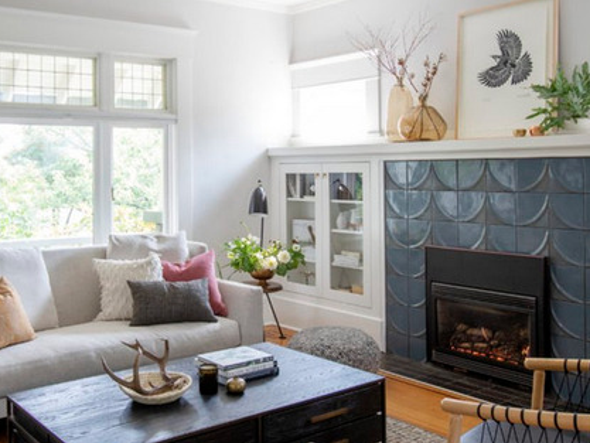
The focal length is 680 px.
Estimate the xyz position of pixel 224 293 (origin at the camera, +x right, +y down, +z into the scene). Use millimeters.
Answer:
(-439, 439, 4186)

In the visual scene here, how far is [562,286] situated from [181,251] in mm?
2209

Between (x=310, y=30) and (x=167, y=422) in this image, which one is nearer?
(x=167, y=422)

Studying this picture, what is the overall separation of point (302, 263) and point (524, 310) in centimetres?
183

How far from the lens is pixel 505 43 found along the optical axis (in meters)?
4.36

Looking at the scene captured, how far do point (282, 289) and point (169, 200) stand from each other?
1.06 m

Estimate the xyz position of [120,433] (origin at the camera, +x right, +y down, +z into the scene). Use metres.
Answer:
(-0.58, 0.71, 2.26)

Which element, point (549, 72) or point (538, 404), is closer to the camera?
point (538, 404)

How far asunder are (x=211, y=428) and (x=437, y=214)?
247cm

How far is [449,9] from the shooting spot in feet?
15.2

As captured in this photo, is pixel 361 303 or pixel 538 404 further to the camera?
pixel 361 303

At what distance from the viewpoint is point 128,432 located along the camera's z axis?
7.47 feet

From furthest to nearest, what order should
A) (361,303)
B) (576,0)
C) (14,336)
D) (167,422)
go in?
(361,303), (576,0), (14,336), (167,422)

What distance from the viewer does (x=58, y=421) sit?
2.35m

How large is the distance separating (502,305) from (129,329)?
211cm

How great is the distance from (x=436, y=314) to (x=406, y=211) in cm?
68

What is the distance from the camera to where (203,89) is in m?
5.15

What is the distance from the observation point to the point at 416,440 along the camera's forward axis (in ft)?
10.9

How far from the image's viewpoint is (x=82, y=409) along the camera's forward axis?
8.09 feet

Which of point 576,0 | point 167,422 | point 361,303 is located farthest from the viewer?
point 361,303

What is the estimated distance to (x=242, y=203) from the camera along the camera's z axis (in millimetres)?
5442

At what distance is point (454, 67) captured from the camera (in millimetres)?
4663

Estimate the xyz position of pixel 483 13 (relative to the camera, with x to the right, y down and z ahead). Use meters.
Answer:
(1.19, -1.33, 4.46)
